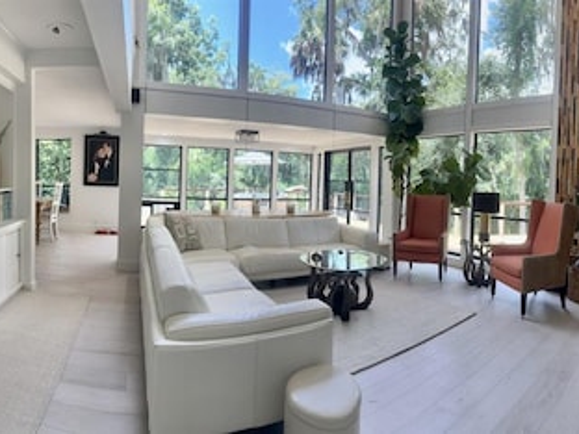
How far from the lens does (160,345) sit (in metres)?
2.13

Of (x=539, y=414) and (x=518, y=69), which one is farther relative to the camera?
(x=518, y=69)

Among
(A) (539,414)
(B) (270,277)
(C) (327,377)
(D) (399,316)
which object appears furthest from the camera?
(B) (270,277)

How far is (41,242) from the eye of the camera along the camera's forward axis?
28.4 ft

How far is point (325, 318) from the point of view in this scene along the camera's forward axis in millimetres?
2460

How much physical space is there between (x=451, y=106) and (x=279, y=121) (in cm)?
244

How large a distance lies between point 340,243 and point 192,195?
166 inches

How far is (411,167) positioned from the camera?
784 cm

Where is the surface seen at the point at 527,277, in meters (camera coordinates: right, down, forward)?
(2.12, 0.54, 4.69)

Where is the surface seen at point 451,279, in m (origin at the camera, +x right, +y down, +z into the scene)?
(1.97, 0.76, 6.42)

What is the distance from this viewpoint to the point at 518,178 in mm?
6666

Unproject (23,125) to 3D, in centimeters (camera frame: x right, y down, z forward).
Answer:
(-256, -88, 505)

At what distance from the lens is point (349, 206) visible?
9527 millimetres

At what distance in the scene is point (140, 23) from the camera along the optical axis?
6072 millimetres

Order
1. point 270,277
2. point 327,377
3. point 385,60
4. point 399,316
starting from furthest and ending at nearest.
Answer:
point 385,60
point 270,277
point 399,316
point 327,377

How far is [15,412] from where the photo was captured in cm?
263

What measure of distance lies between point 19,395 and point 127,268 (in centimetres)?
363

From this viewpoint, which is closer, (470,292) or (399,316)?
(399,316)

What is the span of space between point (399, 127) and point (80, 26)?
15.7ft

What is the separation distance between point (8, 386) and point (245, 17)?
5.53 meters

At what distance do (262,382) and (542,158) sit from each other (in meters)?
5.35

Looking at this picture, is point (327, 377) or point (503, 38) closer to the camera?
point (327, 377)

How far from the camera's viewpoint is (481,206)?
20.2ft
